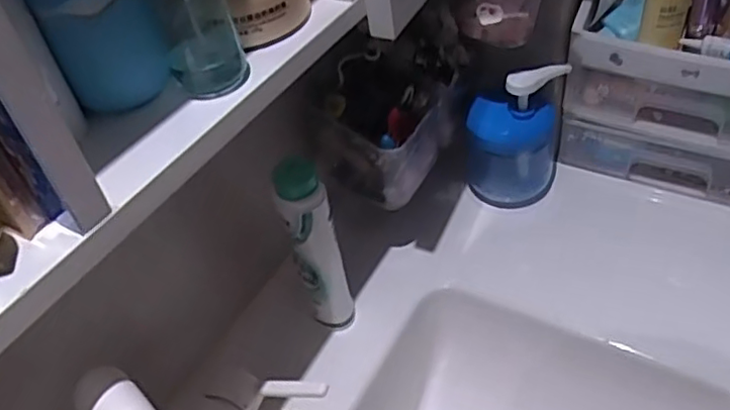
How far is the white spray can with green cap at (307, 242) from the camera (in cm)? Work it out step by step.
Opposite edges: (286, 157), (343, 326)
Actual size ≈ 14.7 cm
Size in pixels = √((343 − 286)² + (326 − 157)²) = 178 px
Focal length ≈ 640 px
Distance from the camera = focal length × actual size ÷ size in pixels = 640 × 14.7 ÷ 178 = 52.9 cm
